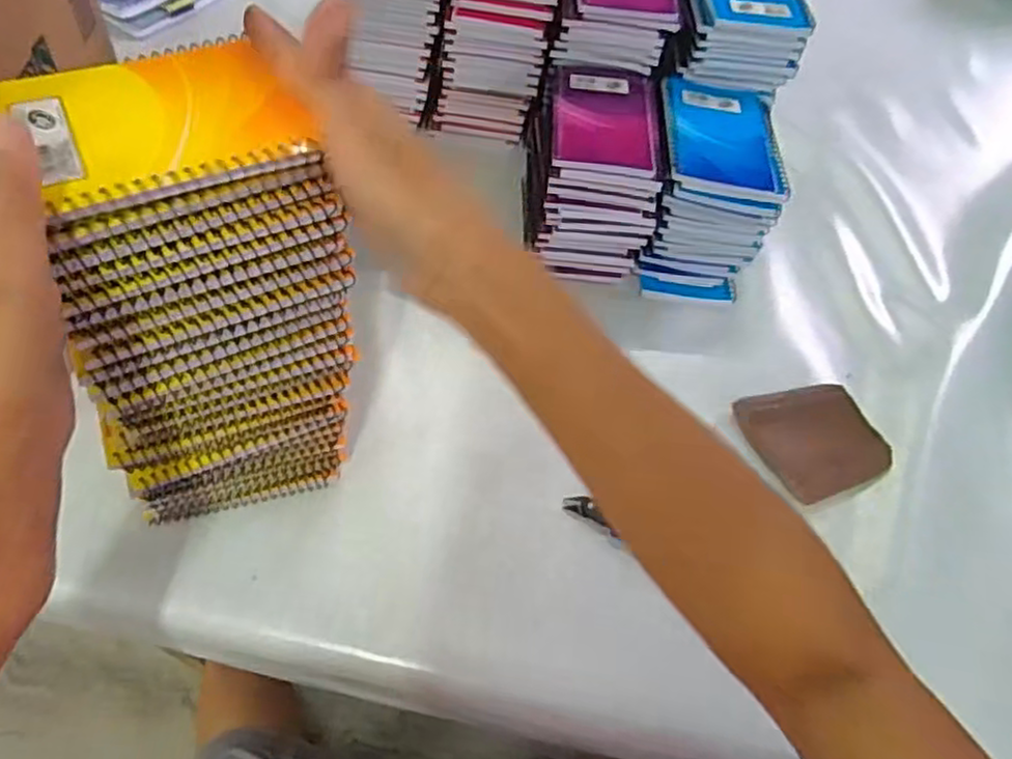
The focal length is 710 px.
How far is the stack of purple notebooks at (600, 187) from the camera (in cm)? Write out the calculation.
Edge pixels: (600, 72), (585, 280)
Real size: about 18.7 cm
Apparent size = sqrt((600 - 585)^2 + (280 - 72)^2) = 209 px
Depth = focal length * real size / apparent size = 710 * 18.7 / 209 = 63.5 cm
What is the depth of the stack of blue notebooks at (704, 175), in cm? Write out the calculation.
Edge pixels: (730, 92), (704, 301)
Real size: about 18.9 cm
Apparent size = sqrt((730 - 704)^2 + (301 - 92)^2) = 211 px
Depth = focal length * real size / apparent size = 710 * 18.9 / 211 = 63.6 cm
